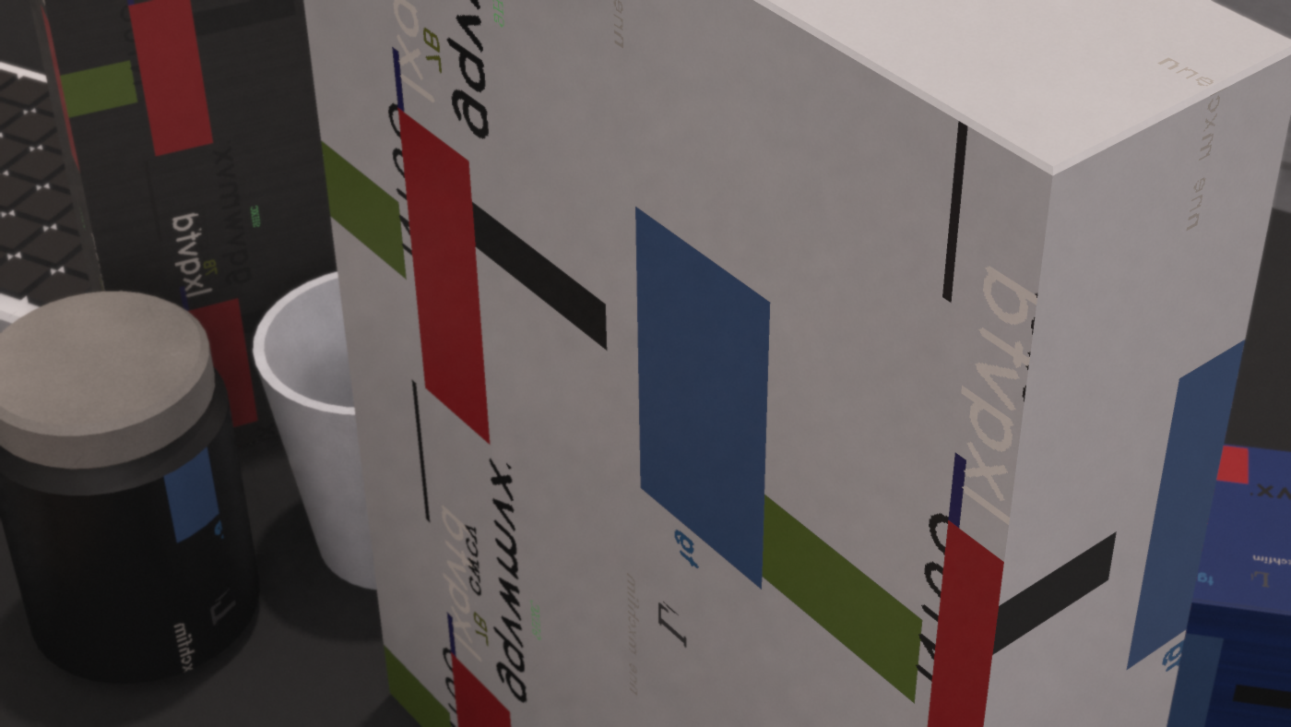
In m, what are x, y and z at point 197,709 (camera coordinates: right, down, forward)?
(-0.125, 0.097, 0.609)

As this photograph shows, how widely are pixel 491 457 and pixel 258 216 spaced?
0.187 metres

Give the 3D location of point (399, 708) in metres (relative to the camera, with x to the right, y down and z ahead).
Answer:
(-0.069, 0.096, 0.609)

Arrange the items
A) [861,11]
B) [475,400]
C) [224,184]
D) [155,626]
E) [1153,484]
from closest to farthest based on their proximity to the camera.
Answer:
[861,11], [1153,484], [475,400], [155,626], [224,184]

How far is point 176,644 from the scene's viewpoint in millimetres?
605

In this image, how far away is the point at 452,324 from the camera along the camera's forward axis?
1.577 ft

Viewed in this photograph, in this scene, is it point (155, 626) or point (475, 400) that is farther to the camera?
point (155, 626)

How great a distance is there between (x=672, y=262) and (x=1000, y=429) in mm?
82

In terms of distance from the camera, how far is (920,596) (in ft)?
1.225

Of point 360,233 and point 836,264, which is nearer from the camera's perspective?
point 836,264

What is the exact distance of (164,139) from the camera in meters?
0.620

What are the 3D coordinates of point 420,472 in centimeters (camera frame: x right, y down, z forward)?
(-5.5, 2.7, 53.0)

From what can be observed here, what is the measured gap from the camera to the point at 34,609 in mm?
604

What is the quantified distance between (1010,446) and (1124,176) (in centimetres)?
4.7

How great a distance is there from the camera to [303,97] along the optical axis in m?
0.631

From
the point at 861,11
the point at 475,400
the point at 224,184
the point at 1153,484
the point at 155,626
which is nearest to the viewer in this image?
the point at 861,11

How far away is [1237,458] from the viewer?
57.6 centimetres

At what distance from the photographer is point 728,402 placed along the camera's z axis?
0.399 meters

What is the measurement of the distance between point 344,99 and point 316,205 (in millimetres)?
179

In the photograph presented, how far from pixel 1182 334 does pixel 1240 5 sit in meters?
1.156

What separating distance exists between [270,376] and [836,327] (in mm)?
277

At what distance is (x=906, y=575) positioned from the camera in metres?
0.375
